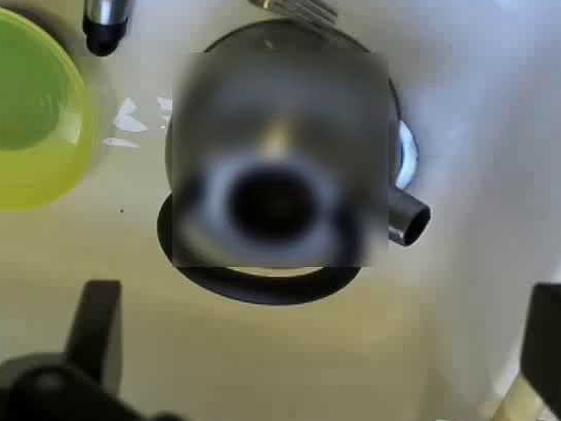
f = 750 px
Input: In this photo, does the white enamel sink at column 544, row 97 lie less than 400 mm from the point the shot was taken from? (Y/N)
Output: N
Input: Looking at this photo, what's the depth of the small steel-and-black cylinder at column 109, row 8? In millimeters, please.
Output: 558
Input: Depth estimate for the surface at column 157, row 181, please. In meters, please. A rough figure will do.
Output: 0.68
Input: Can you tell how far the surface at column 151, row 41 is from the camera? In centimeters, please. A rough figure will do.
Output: 60
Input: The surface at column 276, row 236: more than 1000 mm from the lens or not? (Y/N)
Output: N
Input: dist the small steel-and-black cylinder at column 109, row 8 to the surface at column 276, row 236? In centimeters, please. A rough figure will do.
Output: 21
